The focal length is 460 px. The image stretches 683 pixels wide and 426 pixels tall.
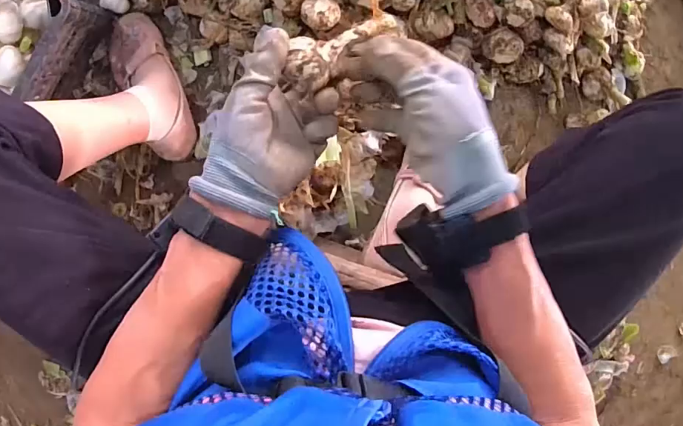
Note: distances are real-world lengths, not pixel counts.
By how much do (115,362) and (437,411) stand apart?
22.3 centimetres

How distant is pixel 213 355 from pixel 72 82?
0.550 metres

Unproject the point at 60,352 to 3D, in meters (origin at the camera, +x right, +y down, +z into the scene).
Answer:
(-0.223, 0.113, 0.305)

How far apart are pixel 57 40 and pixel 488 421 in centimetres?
57.6

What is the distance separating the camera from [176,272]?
298mm

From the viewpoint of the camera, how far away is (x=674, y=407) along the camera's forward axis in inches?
27.91

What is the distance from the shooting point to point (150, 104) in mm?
553

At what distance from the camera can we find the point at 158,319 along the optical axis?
0.964ft

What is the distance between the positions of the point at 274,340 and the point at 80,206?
18.0 cm

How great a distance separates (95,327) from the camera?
12.27 inches

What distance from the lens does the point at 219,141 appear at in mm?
307

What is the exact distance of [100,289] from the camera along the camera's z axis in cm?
31.0

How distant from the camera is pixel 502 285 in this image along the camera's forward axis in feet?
1.005

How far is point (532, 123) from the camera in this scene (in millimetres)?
672

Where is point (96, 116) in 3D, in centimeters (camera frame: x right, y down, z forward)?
(-26.4, -10.6, 43.9)

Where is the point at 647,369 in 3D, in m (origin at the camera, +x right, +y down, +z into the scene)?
(0.593, 0.295, 0.701)
